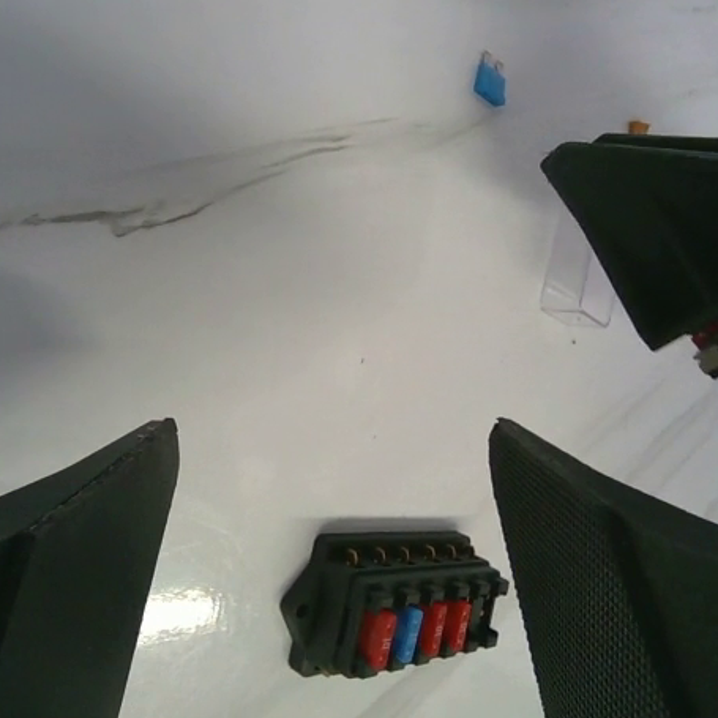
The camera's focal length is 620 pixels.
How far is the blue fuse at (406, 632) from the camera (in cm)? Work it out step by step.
Real size ≈ 1.9 cm
Endpoints: (401, 661), (412, 607)
Size in pixels = sqrt((412 - 401)^2 + (661 - 607)^2) = 55 px
Distance = focal length * real size / size in pixels = 620 * 1.9 / 55 = 21.4 cm
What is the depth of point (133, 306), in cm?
17.8
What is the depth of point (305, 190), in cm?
21.4
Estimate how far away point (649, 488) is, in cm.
45.9
